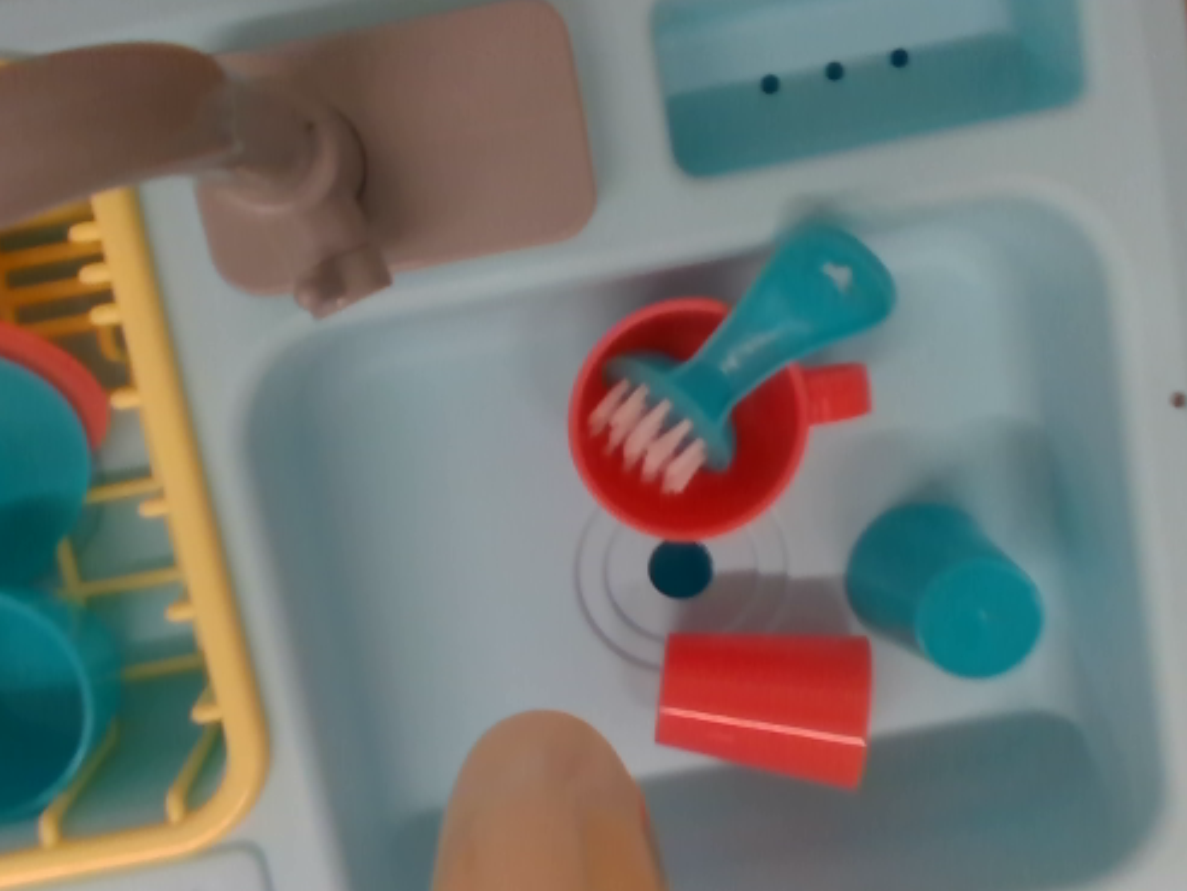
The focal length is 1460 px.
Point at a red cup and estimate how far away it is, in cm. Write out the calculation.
Pixel: (766, 701)
Opposite edges: (661, 701), (867, 713)
Apparent span = sqrt((867 - 661)^2 + (713 - 701)^2) = 206 px
Physical span: about 5.3 cm
Depth = focal length * physical span / apparent span = 1460 * 5.3 / 206 = 37.6 cm
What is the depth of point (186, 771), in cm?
35.9
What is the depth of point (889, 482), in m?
0.40
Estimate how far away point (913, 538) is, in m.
0.38
